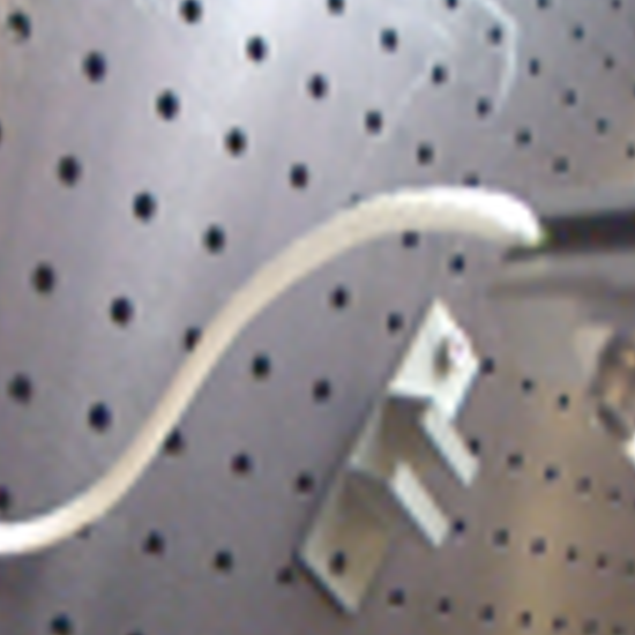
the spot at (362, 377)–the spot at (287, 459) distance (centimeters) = 3.6
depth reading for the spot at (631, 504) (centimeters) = 36.7
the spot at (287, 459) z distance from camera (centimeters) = 26.3
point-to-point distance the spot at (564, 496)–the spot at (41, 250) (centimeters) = 23.8
